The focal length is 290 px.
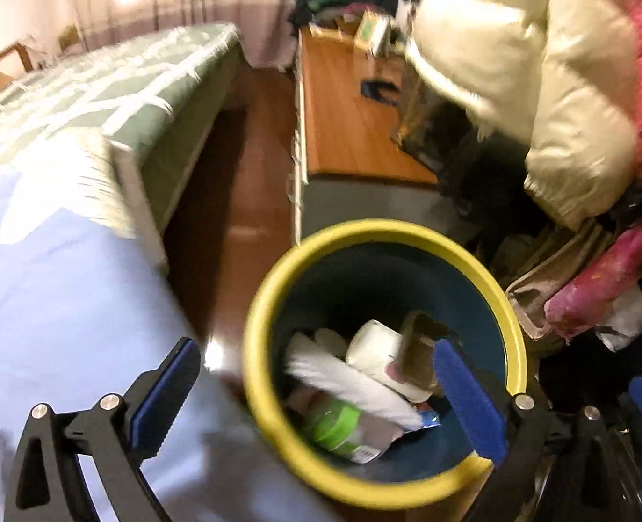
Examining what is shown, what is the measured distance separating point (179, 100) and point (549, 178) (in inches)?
37.02

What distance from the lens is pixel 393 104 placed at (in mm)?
713

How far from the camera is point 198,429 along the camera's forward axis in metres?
0.106

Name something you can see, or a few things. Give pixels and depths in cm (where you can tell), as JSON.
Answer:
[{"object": "light blue sheet", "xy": [35, 305]}, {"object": "green checked cover", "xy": [81, 94]}, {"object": "white paper roll", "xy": [373, 352], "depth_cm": 26.7}, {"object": "crumpled white tissue", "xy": [353, 386], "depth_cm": 22.4}, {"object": "green-capped bottle", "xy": [332, 424], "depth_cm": 21.4}, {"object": "wooden desk", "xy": [348, 118], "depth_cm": 63.0}]

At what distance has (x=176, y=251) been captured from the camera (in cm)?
111.6

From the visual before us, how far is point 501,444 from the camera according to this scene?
0.053 metres

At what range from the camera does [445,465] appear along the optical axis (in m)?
0.166

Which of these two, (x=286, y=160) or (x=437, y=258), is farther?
(x=286, y=160)

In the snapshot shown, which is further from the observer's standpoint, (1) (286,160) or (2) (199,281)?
(1) (286,160)

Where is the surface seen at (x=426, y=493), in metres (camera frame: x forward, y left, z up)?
(0.130, -0.069, -0.149)

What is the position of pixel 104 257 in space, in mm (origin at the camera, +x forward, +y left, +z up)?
(143, 135, 2)

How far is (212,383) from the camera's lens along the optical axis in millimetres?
125

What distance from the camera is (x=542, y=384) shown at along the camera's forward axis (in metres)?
0.298

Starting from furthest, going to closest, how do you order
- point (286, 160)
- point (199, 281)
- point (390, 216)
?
point (286, 160), point (199, 281), point (390, 216)

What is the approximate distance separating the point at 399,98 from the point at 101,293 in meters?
0.683

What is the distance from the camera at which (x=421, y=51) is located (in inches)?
11.12

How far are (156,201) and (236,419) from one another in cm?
79.7

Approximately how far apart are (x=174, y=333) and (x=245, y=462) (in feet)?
0.249
